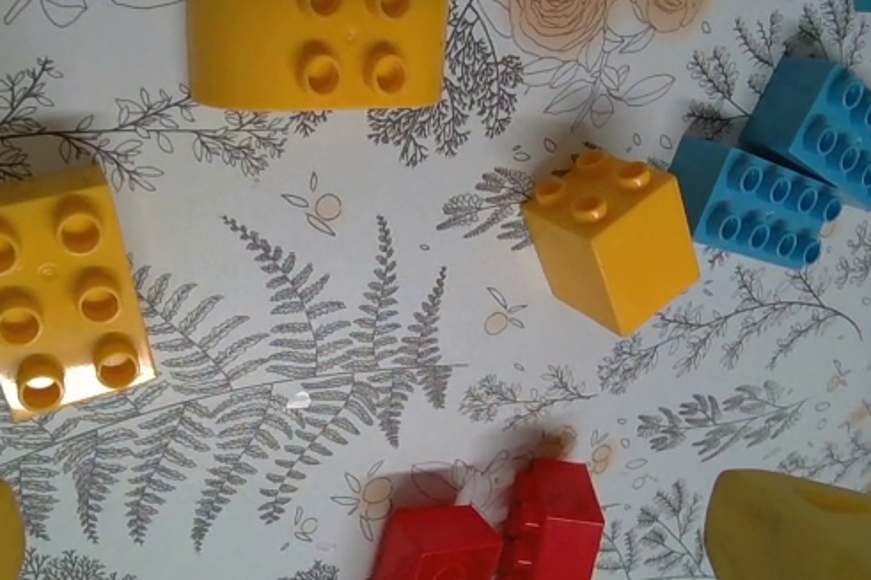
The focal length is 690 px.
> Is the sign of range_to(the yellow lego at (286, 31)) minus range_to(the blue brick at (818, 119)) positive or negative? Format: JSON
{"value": "negative"}
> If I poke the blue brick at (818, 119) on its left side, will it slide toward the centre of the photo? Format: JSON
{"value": "no"}
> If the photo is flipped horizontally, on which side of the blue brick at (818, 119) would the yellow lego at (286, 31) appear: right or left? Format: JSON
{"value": "right"}
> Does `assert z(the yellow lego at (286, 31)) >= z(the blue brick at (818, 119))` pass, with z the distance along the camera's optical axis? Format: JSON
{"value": "no"}
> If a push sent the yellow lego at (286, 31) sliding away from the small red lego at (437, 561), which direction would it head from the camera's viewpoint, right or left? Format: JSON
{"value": "left"}
